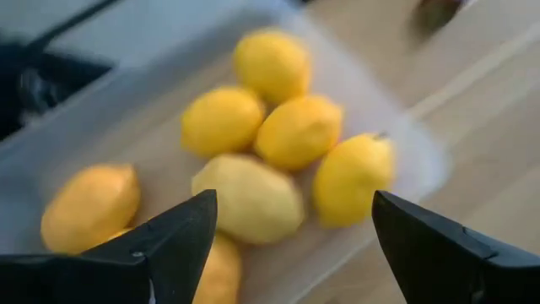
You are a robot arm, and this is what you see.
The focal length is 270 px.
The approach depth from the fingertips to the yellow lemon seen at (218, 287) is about 33 millimeters.
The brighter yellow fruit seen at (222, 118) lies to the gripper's left.
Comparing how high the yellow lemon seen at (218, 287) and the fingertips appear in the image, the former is lower.
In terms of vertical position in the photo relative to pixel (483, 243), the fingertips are further up.
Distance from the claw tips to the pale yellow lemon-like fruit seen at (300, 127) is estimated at 84 millimeters.
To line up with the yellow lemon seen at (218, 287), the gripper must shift left.
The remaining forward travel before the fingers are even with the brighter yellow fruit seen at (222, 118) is 96 millimeters.
